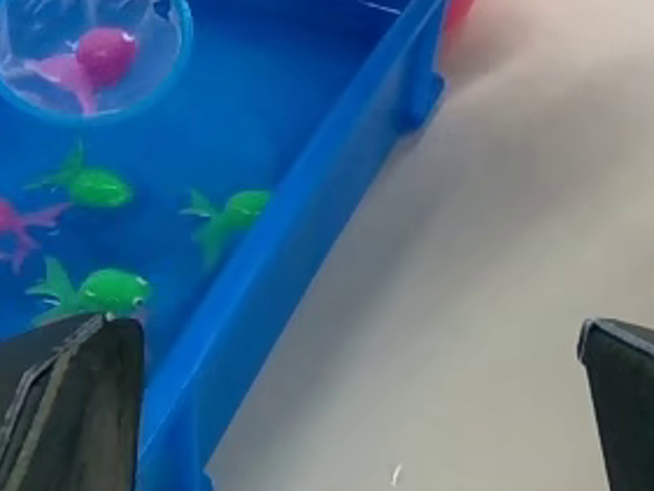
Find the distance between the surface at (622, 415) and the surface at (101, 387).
About 4.9 centimetres, straight-line.
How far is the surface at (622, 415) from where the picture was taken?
Looks like 8.8 centimetres.
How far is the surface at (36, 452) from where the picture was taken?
That's 6.4 centimetres.
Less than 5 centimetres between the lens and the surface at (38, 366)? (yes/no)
no
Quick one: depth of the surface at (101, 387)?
Roughly 7.7 centimetres.
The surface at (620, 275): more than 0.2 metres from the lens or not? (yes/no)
yes
